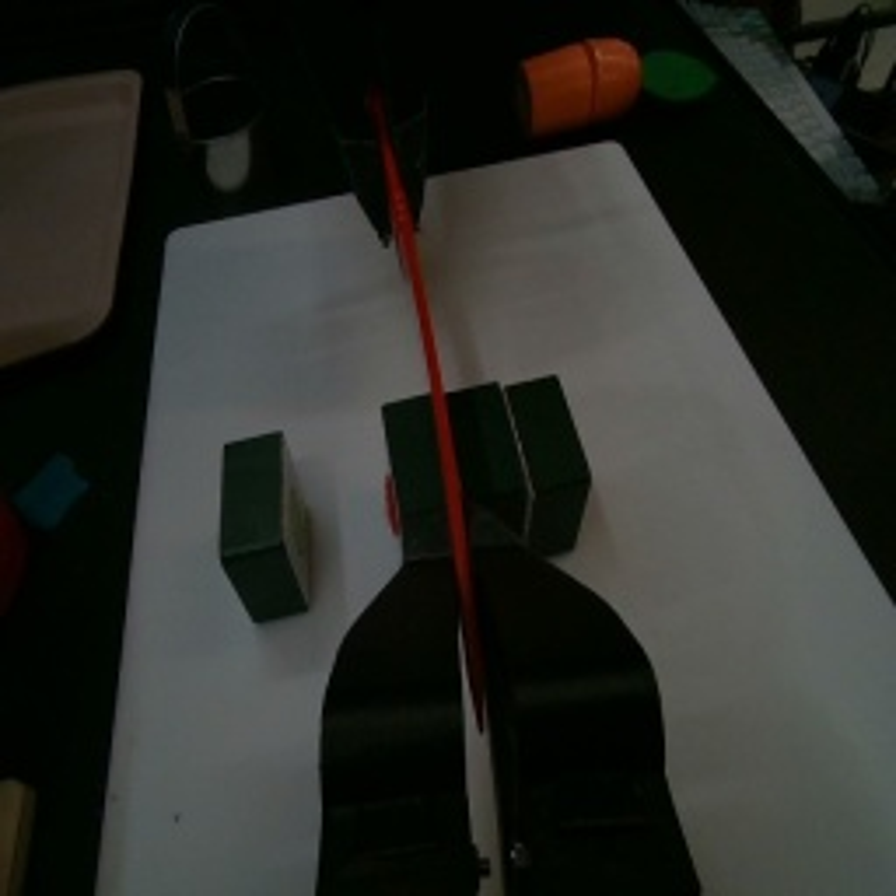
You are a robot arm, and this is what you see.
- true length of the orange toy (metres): 0.079
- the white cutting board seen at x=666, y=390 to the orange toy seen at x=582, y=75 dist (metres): 0.183
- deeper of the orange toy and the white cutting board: orange toy
